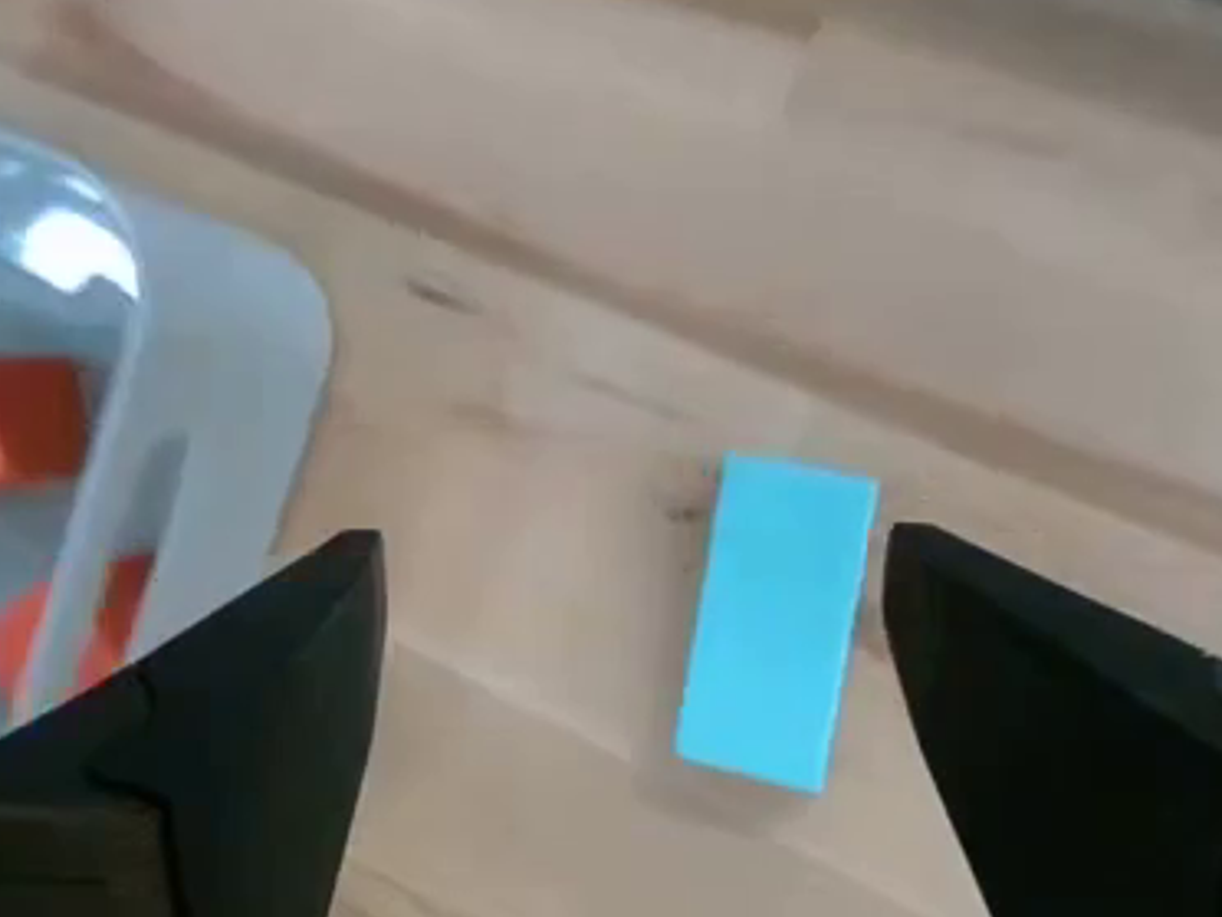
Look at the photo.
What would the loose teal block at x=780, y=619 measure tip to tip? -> It measures roughly 61 mm.
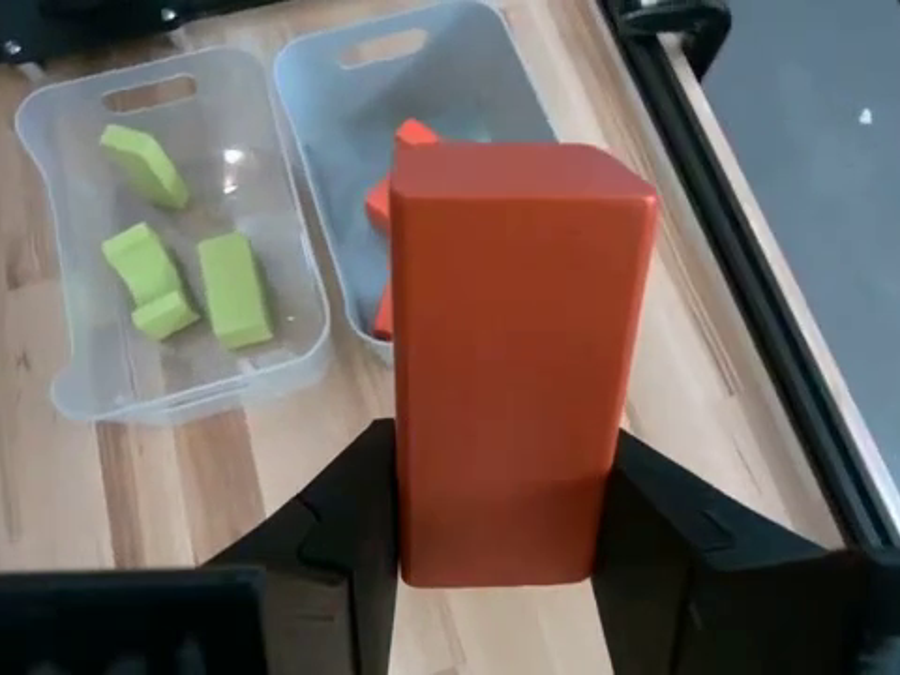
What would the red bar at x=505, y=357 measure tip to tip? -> It measures roughly 66 mm.
